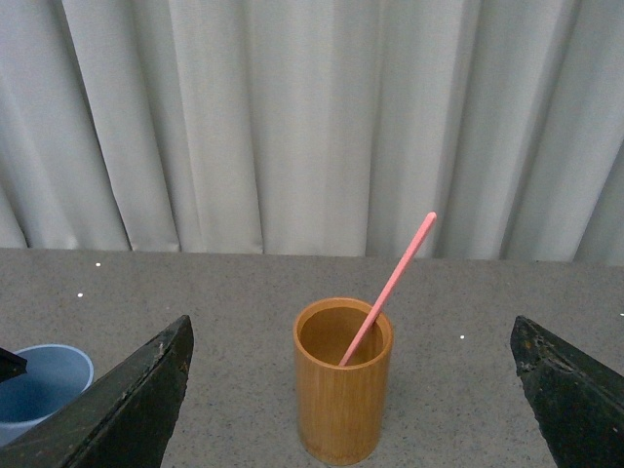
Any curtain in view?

Yep

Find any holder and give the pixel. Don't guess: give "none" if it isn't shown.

<341, 400>

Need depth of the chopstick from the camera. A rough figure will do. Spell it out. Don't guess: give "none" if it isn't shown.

Thirty-two centimetres

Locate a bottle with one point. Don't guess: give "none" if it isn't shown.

none

